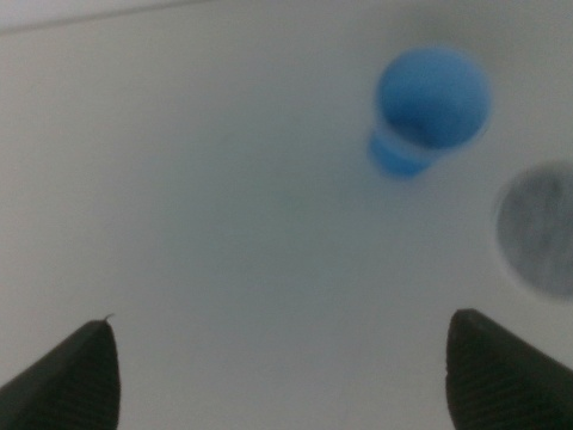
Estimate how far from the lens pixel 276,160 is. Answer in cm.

It's about 39.3 cm away.

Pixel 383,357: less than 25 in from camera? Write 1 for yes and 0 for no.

1

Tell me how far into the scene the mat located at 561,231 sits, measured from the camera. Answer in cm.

37.4 cm or so.

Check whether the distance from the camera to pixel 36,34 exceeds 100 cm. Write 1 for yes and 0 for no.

0

